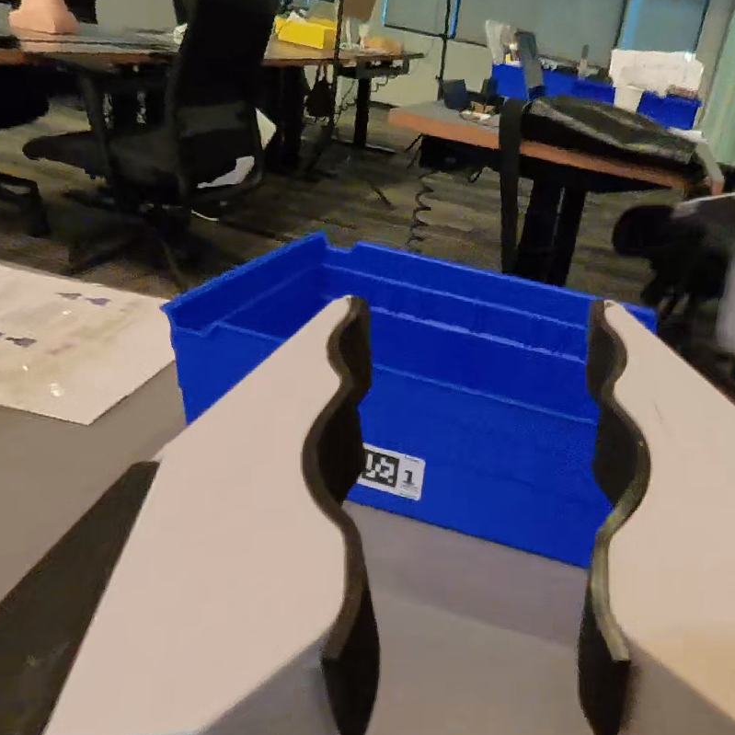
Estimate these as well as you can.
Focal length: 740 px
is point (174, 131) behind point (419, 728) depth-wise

yes

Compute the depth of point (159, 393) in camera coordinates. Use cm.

56.6

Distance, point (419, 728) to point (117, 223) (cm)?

295.4

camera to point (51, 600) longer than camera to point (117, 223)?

no

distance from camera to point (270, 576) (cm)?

8.0

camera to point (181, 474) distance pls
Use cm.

9.6

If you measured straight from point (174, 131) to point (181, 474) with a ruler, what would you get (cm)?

222.1

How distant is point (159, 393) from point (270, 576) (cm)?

50.4

